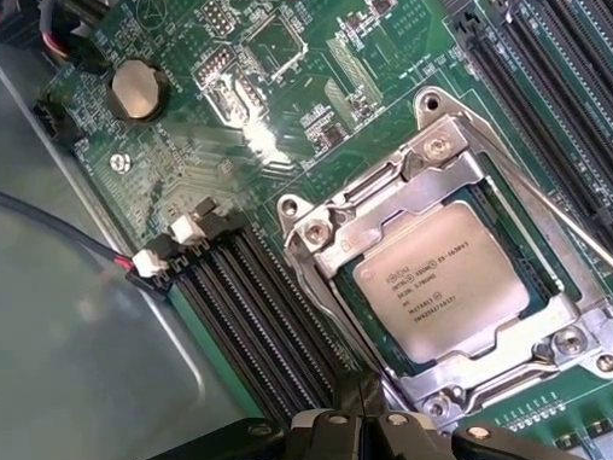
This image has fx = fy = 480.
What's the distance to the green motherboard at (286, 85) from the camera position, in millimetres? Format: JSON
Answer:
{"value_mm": 159}
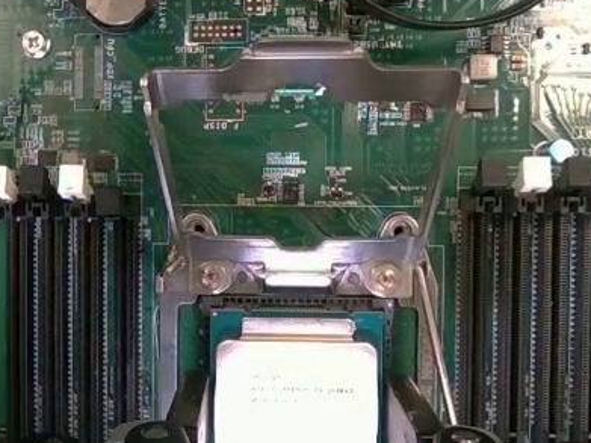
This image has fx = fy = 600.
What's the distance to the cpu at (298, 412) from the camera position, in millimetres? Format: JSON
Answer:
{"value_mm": 146}
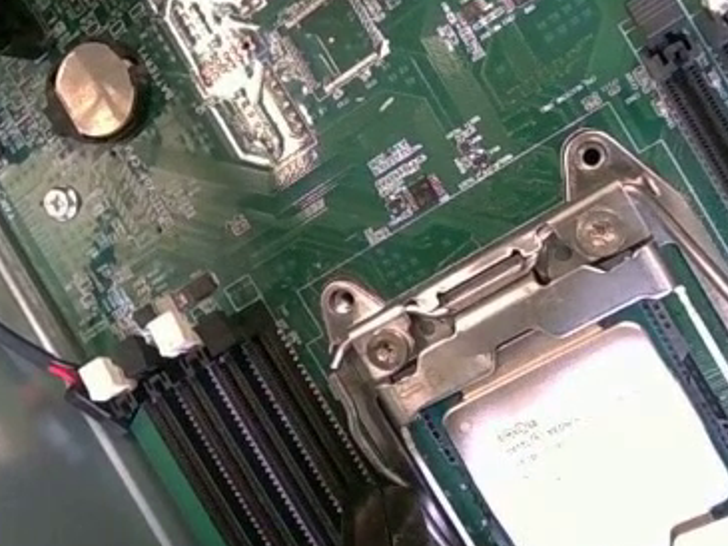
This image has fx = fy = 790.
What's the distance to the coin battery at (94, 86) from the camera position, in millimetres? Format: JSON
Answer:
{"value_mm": 166}
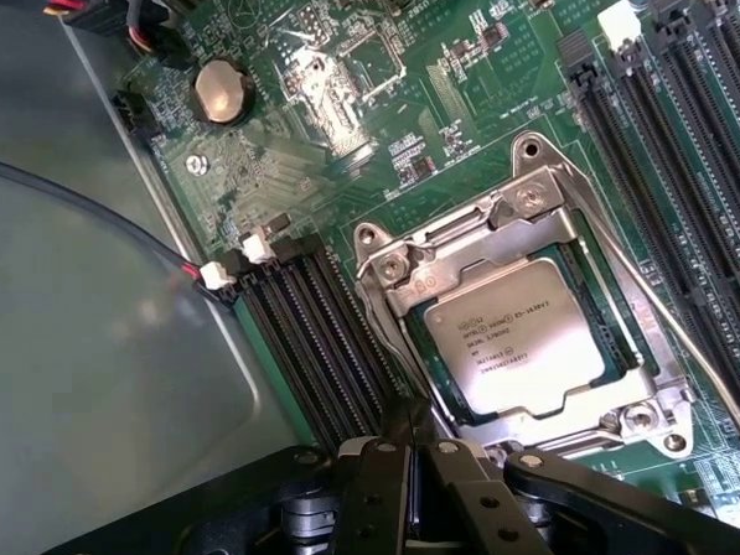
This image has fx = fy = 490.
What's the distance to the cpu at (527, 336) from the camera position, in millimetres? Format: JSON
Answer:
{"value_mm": 141}
